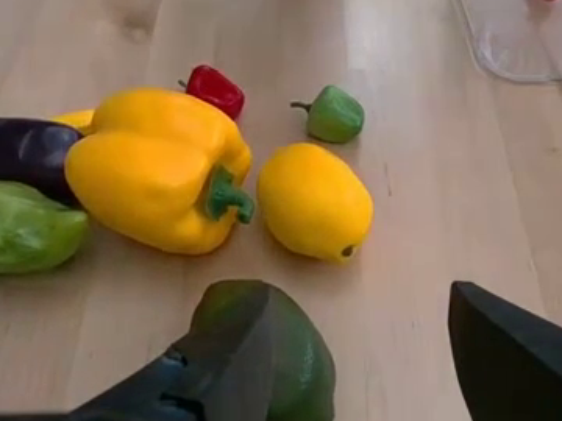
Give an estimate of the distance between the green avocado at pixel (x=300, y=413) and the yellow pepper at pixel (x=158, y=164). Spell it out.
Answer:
One hundred twenty-two millimetres.
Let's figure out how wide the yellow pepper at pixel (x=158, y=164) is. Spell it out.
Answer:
Eighty-four millimetres.
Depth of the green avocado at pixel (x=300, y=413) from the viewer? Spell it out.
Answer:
One hundred ninety-eight millimetres.
